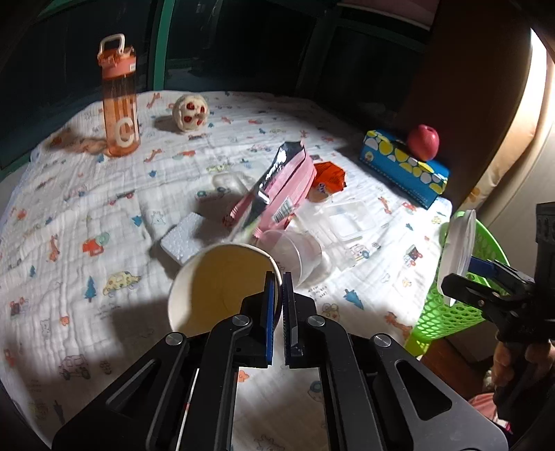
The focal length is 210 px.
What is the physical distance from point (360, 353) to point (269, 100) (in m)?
0.79

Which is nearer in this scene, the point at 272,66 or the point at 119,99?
the point at 119,99

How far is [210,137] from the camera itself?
0.42m

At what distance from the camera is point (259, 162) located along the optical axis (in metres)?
0.39

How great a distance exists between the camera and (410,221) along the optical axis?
1.200 ft

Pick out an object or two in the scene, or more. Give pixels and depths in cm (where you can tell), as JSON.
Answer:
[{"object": "orange water bottle", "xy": [120, 101]}, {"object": "white foam block", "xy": [184, 239], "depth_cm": 21.0}, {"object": "clear plastic tray", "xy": [347, 222]}, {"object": "pink foil pouch", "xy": [274, 191], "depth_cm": 21.5}, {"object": "worktop", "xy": [69, 215]}, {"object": "paper cup", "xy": [222, 284], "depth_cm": 14.6}]

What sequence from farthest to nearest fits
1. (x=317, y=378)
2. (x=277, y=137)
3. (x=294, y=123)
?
(x=294, y=123), (x=277, y=137), (x=317, y=378)

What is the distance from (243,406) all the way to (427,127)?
1.928 feet

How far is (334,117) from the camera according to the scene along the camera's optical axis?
0.74 m

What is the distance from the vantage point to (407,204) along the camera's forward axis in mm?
406

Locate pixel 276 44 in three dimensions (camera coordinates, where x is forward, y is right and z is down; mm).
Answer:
(579, -9, -658)

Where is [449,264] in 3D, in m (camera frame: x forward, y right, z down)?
(0.127, 0.133, 0.032)

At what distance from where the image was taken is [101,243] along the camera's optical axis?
0.653 feet

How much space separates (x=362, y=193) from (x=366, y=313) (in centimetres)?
25.0

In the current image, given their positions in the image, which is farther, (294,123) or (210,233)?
(294,123)

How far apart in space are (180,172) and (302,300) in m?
0.31

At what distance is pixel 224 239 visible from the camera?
0.22 m

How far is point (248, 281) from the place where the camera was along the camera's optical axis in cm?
14.5
